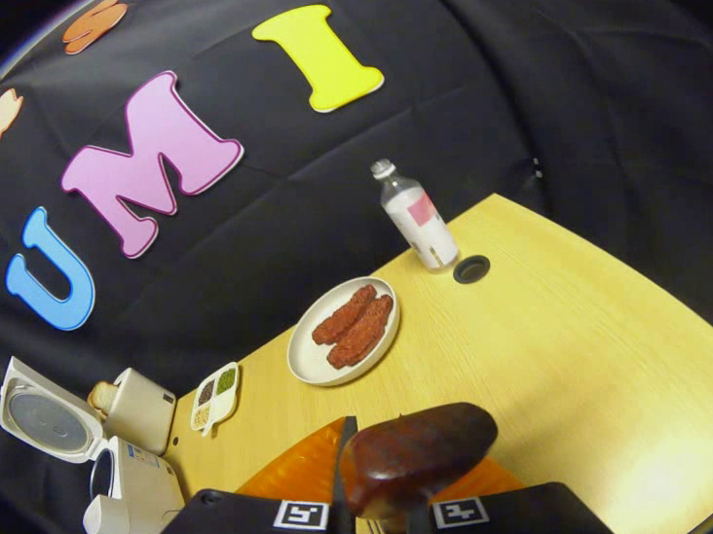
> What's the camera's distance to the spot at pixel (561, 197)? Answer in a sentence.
Along the camera's viewing axis, the spot at pixel (561, 197) is 68.9 centimetres out.
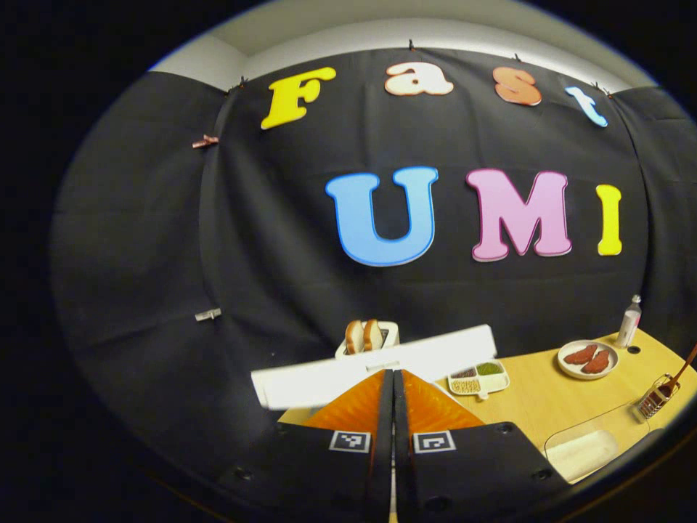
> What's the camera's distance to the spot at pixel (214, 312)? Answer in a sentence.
Along the camera's viewing axis, the spot at pixel (214, 312) is 73.0 centimetres out.
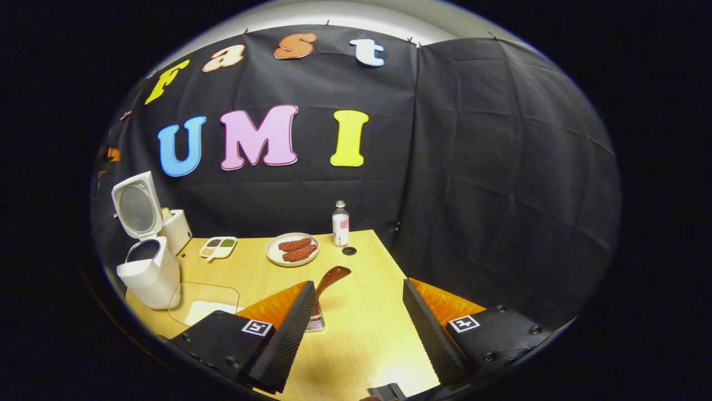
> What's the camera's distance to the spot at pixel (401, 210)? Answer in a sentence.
Along the camera's viewing axis, the spot at pixel (401, 210) is 105.4 centimetres out.
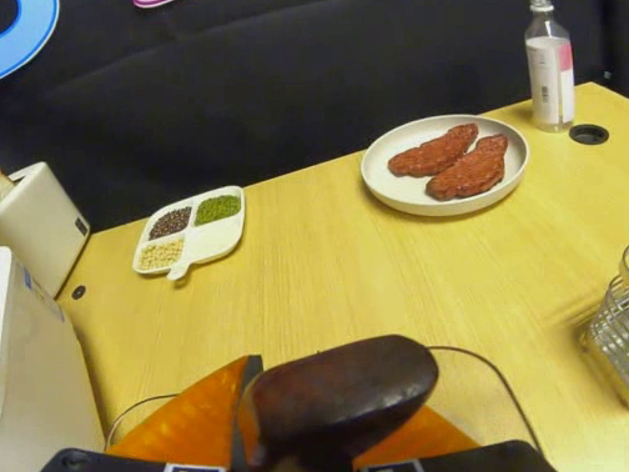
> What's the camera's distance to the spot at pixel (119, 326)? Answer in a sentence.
Along the camera's viewing axis, the spot at pixel (119, 326) is 40.8 centimetres out.
